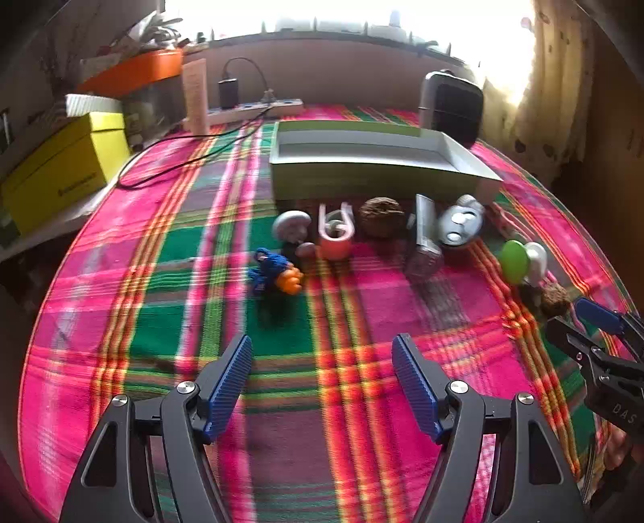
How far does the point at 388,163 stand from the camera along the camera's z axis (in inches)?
7.33

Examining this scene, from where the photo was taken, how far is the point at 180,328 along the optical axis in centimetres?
12.5

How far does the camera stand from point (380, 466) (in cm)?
8.3

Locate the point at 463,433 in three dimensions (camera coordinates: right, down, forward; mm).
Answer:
(39, 44, 50)

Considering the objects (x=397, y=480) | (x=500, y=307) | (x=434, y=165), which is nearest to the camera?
(x=397, y=480)

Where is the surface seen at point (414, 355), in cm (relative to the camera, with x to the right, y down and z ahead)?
(3.8, 3.3, 9.2)

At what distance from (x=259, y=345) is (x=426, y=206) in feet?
0.48

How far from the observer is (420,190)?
0.21 meters

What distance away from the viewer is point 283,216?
6.17 inches

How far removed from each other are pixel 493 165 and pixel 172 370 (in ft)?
1.66

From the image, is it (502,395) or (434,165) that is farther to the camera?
(434,165)

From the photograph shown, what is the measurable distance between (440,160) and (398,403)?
0.32m

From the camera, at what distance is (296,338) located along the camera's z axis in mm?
126

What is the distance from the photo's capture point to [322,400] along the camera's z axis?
0.10 m

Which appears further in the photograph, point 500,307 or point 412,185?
point 412,185

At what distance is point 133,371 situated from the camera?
103 mm

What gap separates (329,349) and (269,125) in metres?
0.40
